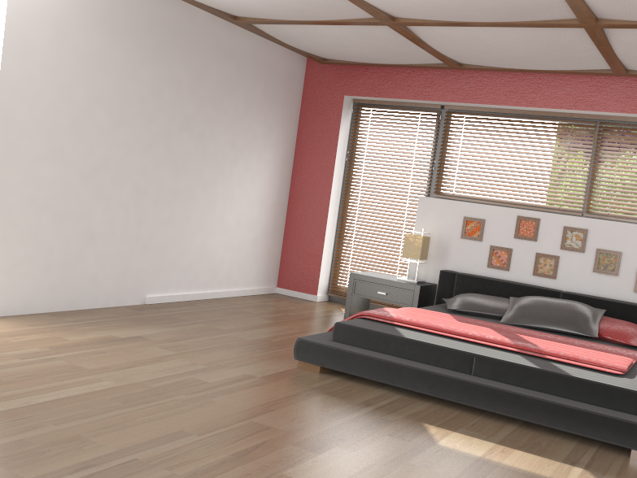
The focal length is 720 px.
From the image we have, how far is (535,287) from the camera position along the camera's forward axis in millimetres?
5945

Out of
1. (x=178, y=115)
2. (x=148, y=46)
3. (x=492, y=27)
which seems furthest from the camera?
(x=178, y=115)

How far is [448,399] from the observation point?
3.96 metres

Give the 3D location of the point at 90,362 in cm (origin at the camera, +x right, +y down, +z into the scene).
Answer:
(-125, 68, 402)

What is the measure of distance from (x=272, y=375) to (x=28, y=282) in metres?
1.94

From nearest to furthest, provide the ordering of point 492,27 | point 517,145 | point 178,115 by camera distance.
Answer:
point 492,27
point 178,115
point 517,145

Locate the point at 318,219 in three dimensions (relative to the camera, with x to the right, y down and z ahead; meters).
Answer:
(0.00, -0.19, 7.37)

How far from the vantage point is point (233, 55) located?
6480mm

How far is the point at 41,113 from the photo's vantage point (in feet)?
16.1

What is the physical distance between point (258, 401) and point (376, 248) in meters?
3.75

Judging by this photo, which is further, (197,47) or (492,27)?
(197,47)

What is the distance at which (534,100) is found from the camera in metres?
6.26

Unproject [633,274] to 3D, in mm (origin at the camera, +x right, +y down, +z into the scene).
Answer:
(2555, 287, 5726)

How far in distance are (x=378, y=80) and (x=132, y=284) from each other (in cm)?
308

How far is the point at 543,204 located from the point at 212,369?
11.9 ft

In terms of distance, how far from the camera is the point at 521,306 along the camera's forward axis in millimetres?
5423

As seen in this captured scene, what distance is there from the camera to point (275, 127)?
7.18 m

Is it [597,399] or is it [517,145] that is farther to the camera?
[517,145]

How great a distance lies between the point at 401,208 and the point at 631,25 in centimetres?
315

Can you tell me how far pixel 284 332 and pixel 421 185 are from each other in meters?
2.30

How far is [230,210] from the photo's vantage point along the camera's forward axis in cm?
676

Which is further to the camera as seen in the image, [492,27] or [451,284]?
[451,284]

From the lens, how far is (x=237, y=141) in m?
6.70
